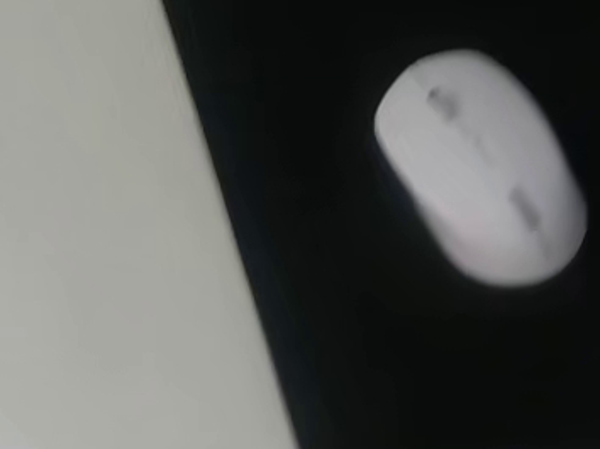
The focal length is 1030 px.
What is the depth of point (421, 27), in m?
0.439
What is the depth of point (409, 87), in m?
0.424
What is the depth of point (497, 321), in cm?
42.9
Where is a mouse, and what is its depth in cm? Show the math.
Pixel: (466, 139)
Edges: (418, 62), (551, 276)
Span in the image = sqrt((551 - 418)**2 + (276 - 62)**2) = 252 px
True span ~ 10.5 cm
Depth = focal length * true span / span in the image = 1030 * 10.5 / 252 = 42.9 cm
